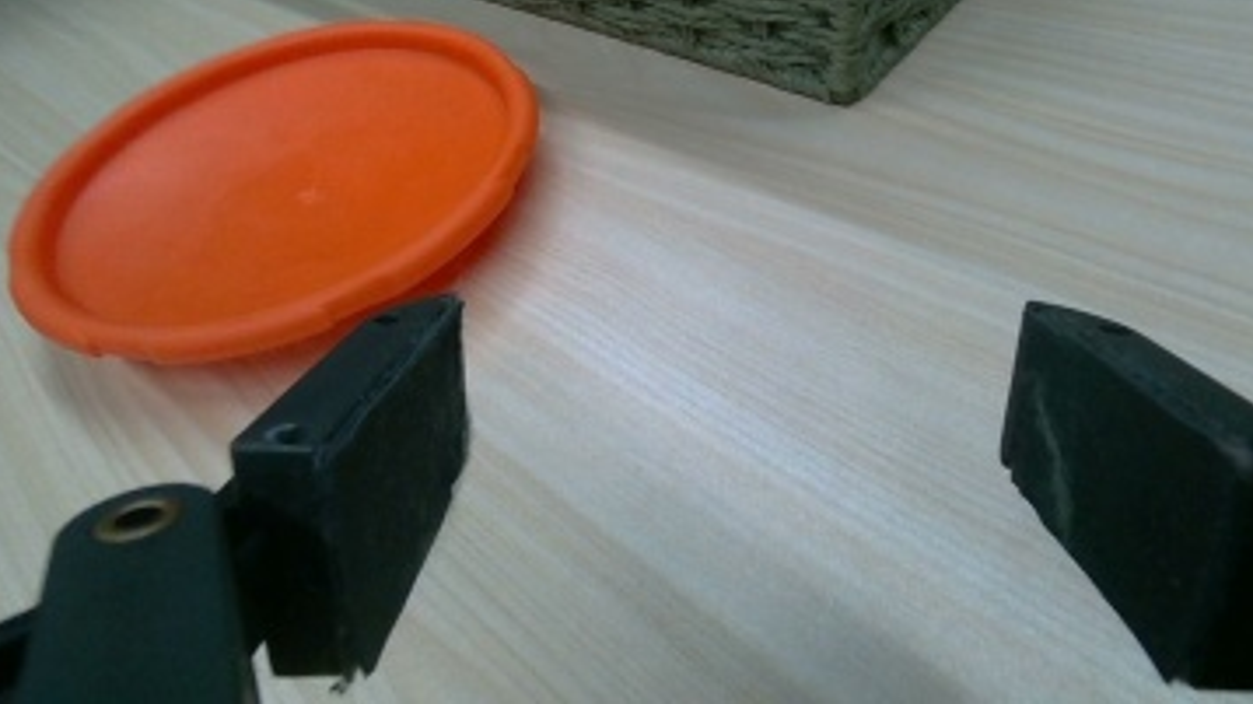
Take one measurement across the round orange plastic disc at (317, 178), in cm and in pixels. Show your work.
Real span ≈ 14.7 cm
Edges: (12, 281), (536, 106)
Span in the image = √((536 - 12)² + (281 - 106)²) = 552 px
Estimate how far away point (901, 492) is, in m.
0.147
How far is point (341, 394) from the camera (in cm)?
7.3
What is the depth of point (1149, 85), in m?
0.214
